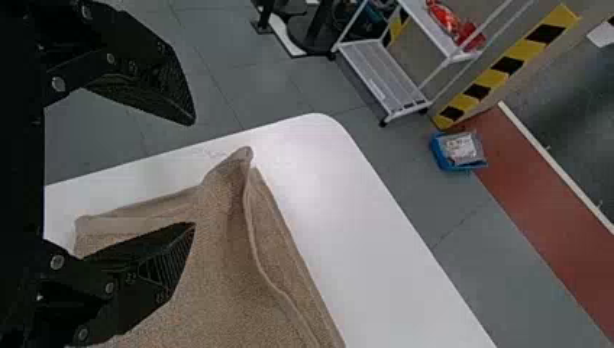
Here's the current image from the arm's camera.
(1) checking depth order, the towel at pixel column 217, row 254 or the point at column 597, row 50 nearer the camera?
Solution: The towel at pixel column 217, row 254.
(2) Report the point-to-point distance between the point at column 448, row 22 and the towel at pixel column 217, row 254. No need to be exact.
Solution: 162 centimetres.
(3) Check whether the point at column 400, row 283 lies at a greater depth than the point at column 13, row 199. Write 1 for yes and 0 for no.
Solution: 1
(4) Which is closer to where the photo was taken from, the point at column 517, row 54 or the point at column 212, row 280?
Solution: The point at column 212, row 280.
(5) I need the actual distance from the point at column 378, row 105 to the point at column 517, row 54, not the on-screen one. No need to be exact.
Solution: 70 centimetres.
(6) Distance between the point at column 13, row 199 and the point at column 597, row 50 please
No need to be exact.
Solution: 629 centimetres.
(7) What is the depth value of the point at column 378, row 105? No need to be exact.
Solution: 181 centimetres.
